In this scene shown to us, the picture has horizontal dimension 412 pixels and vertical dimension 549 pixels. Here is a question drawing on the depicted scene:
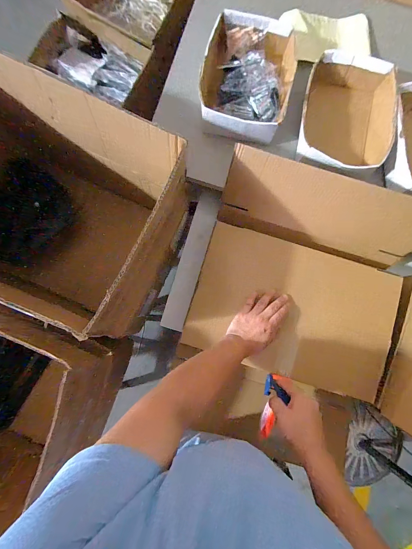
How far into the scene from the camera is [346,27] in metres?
0.635

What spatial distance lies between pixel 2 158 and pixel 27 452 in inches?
19.50

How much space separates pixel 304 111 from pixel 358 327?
0.493 metres

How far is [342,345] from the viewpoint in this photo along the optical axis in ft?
2.000

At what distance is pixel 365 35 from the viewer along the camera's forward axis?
632 mm

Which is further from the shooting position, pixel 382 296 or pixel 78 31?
pixel 78 31

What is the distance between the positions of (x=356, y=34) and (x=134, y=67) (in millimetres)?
609

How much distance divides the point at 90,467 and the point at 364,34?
0.997 meters

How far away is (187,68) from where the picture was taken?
2.021 feet

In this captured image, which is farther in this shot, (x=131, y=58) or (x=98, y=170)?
(x=131, y=58)

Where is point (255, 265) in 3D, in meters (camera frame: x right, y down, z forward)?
(0.137, -0.024, 0.698)

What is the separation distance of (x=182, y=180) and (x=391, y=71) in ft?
1.669

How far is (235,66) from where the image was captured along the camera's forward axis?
0.580 metres

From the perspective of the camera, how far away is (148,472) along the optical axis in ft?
0.799

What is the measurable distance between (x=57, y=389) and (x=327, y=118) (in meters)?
0.824

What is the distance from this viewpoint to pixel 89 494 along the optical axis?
0.678 ft

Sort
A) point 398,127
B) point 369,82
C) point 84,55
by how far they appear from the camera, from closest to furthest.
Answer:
1. point 398,127
2. point 369,82
3. point 84,55

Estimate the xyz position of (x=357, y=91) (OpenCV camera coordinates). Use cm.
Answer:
(36.0, -43.3, 61.1)

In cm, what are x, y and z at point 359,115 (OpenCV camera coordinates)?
(36.7, -37.8, 61.3)

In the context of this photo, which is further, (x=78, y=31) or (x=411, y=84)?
(x=78, y=31)

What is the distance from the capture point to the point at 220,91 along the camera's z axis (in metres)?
0.575

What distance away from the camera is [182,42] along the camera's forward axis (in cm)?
61.8

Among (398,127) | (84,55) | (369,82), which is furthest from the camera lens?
(84,55)
